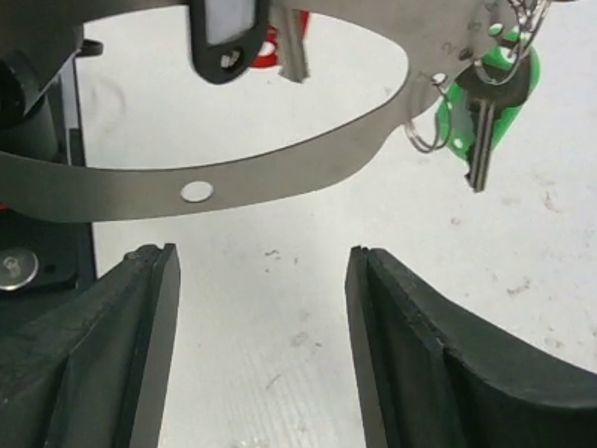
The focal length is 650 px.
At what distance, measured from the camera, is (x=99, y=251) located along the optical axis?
15.92 inches

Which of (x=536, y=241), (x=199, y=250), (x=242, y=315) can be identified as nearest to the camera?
(x=242, y=315)

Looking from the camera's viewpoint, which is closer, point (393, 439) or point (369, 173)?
point (393, 439)

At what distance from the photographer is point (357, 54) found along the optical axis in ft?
1.823

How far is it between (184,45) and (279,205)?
0.190 m

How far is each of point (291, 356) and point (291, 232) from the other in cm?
8.8

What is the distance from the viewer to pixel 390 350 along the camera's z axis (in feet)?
0.348

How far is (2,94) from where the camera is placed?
0.329 m

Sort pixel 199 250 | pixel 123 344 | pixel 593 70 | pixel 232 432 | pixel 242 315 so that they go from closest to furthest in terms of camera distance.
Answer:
pixel 123 344 → pixel 232 432 → pixel 242 315 → pixel 199 250 → pixel 593 70

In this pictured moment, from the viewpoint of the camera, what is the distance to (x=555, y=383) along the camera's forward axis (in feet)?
0.238

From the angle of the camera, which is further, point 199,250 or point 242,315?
point 199,250

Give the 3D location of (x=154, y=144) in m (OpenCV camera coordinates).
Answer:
(-0.105, -0.058, 0.465)

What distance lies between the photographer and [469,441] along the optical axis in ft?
0.220

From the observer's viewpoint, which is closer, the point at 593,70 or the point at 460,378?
the point at 460,378

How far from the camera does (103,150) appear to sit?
1.503 feet

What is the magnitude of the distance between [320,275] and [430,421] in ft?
1.079

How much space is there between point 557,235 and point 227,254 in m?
0.228

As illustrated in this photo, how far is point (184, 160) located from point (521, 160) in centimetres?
25.3

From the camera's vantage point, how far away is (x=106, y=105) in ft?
1.595

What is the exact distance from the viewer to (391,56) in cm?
56.1

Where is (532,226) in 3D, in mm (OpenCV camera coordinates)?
(162, 1, 457)

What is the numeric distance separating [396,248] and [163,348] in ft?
0.998

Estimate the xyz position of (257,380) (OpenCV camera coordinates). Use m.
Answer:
(-0.023, 0.086, 0.363)
